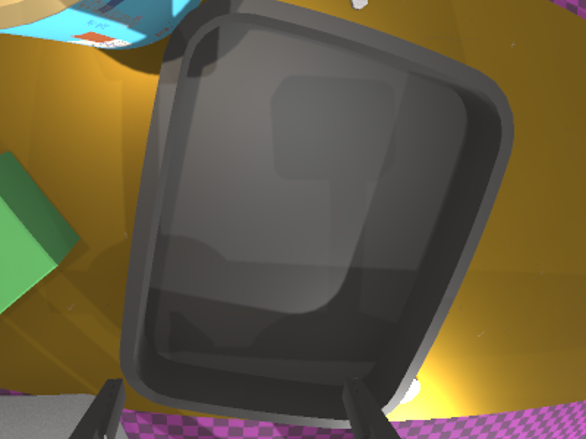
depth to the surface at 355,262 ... 21.1 cm
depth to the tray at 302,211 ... 19.8 cm
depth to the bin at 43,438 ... 18.3 cm
